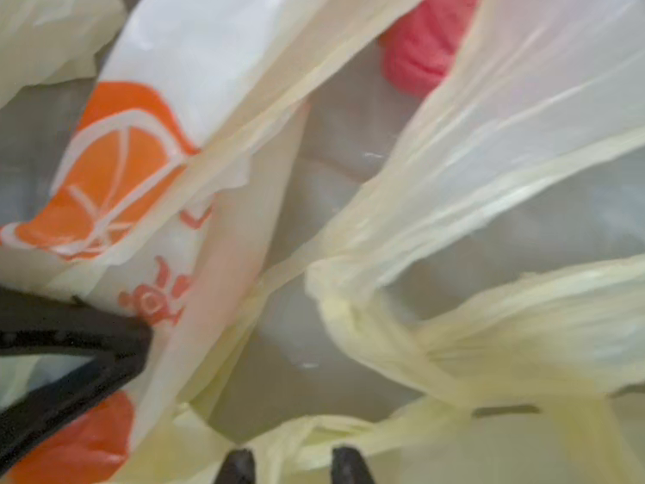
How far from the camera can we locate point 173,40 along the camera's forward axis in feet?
0.346

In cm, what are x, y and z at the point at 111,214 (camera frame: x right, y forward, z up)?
(-4.9, 13.1, 0.6)

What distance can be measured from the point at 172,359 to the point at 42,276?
49 millimetres

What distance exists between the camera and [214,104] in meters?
0.110

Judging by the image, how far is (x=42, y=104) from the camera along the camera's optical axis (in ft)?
0.849

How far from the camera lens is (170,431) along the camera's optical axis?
7.48 inches

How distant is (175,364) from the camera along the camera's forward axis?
0.585ft

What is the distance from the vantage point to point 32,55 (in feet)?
0.701

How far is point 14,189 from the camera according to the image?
0.249 meters

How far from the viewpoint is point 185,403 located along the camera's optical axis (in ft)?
0.653

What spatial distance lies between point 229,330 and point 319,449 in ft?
0.168

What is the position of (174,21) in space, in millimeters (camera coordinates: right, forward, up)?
(-28, 103, 39)

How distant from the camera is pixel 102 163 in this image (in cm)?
12.5

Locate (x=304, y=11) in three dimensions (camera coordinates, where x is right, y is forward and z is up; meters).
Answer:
(-0.003, 0.097, 0.038)
